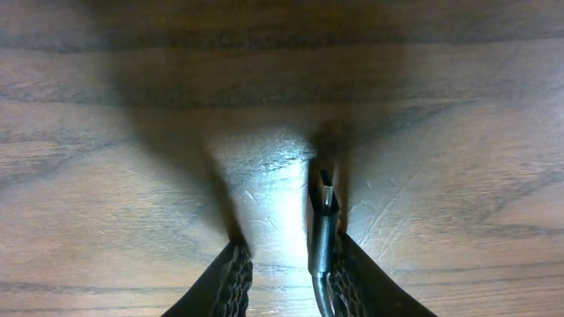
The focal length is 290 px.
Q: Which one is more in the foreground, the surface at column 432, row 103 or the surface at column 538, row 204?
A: The surface at column 432, row 103.
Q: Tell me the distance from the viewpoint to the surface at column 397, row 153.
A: Approximately 2.8 inches.
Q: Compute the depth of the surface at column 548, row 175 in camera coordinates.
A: Approximately 3.1 inches.
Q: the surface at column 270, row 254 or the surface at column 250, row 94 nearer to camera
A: The surface at column 250, row 94.
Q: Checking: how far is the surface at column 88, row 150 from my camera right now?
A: Approximately 2.6 inches.
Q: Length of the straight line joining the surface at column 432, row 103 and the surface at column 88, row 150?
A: Approximately 3.1 inches.
